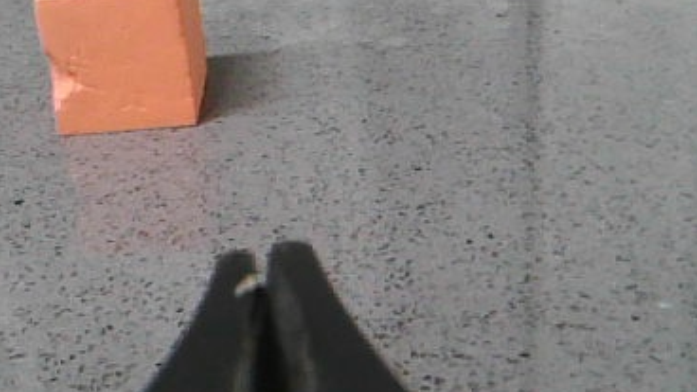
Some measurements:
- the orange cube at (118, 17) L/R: left
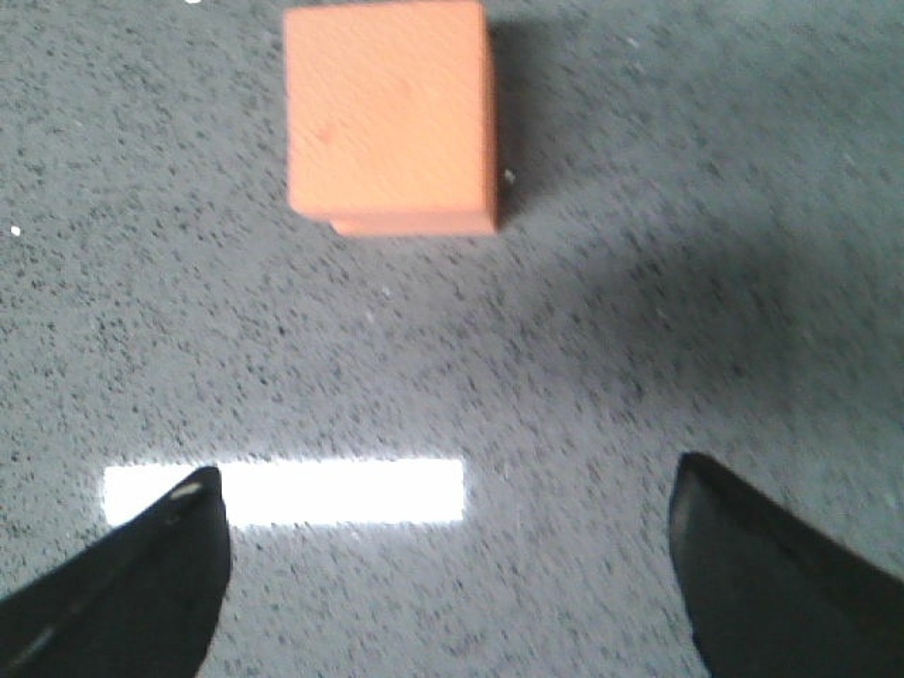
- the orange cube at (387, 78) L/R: left
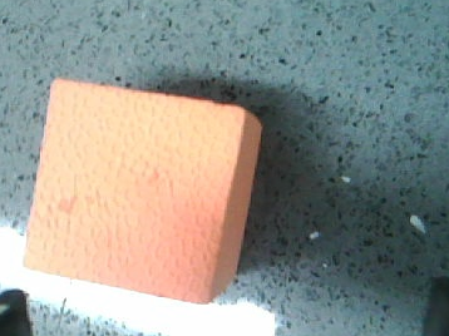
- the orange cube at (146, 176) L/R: left
